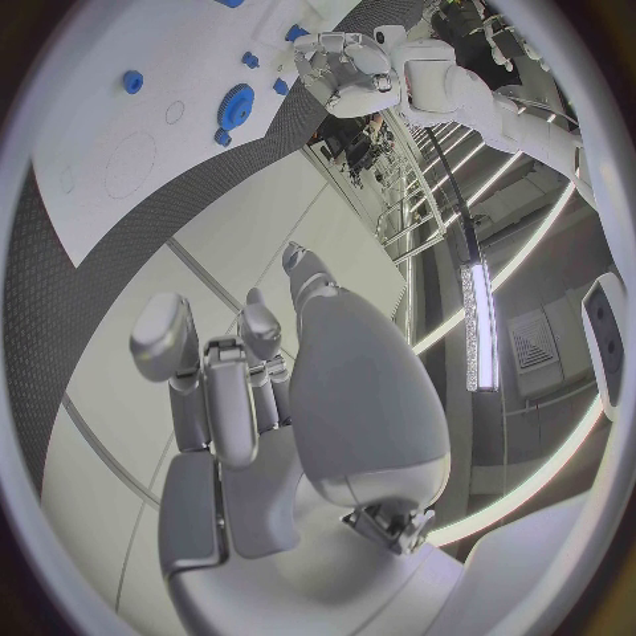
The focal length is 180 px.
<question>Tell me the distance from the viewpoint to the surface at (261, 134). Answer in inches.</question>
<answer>11.6 inches</answer>
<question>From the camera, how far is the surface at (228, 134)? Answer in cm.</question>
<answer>21.2 centimetres</answer>
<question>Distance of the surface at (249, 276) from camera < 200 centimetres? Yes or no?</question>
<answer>yes</answer>
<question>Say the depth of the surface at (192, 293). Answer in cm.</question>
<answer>82.3 centimetres</answer>
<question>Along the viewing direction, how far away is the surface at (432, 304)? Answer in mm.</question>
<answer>2434 millimetres</answer>
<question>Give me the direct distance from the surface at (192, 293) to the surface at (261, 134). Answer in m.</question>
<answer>0.768 metres</answer>
